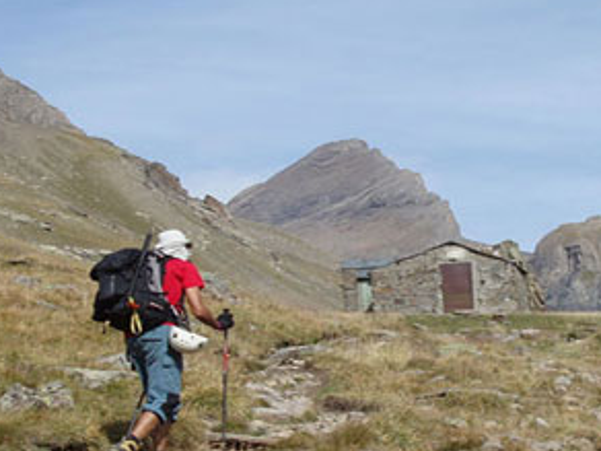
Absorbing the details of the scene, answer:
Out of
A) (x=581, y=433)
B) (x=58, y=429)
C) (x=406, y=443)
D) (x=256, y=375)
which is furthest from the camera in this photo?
(x=256, y=375)

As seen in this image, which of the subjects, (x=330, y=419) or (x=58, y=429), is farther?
(x=330, y=419)

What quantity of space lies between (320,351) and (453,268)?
3325 centimetres

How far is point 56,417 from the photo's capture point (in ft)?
34.5

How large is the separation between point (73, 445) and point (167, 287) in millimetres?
2023

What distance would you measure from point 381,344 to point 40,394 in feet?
36.8

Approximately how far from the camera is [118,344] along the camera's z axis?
1647cm

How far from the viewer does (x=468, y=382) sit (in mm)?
17423

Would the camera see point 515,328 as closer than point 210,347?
No

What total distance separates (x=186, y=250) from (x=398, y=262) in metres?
44.2

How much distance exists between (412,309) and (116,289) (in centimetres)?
4341

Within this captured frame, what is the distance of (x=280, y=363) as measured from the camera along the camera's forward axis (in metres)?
19.0

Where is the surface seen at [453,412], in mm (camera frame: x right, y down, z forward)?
(2446, 2989, 14439)

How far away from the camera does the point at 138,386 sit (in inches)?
504

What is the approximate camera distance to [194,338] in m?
9.43

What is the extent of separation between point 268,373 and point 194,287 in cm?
796

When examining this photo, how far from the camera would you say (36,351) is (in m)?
14.6

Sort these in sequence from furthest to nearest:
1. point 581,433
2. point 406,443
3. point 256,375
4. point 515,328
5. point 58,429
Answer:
point 515,328 > point 256,375 > point 581,433 > point 406,443 > point 58,429

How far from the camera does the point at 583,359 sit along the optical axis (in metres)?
31.7

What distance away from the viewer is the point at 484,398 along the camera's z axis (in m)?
15.6

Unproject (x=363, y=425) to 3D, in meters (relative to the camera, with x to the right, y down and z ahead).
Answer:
(0.83, 2.65, 12.08)

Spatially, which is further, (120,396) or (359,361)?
(359,361)

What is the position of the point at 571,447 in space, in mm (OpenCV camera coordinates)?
(3949, 3242, 13043)
